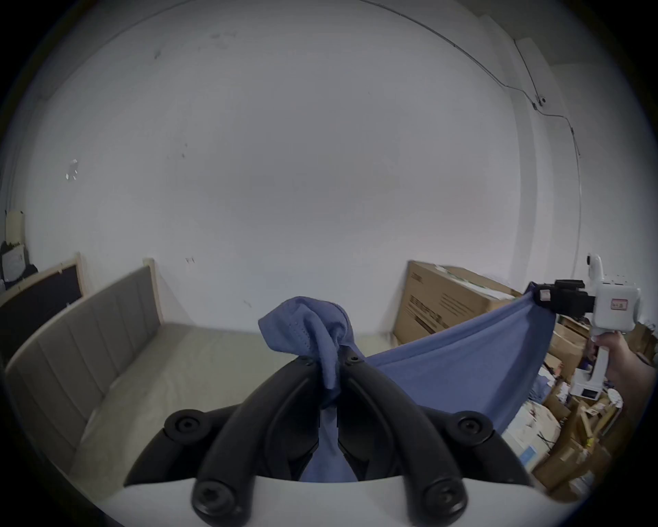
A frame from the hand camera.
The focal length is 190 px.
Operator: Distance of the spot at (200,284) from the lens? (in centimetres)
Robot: around 91.2 centimetres
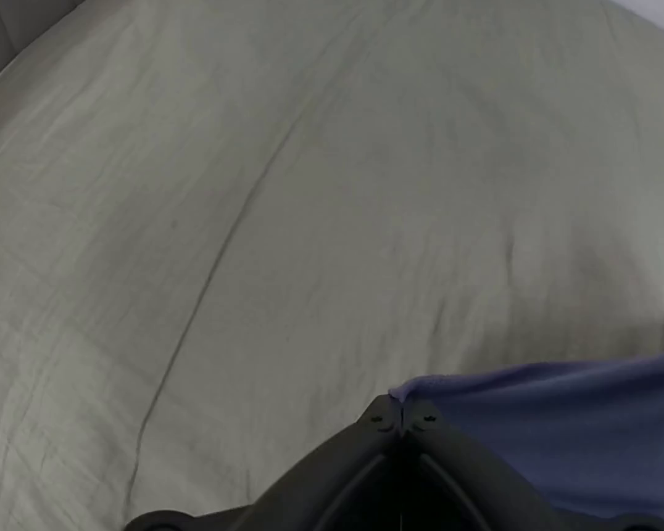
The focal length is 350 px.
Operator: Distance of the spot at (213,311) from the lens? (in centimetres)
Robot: around 17.6 centimetres
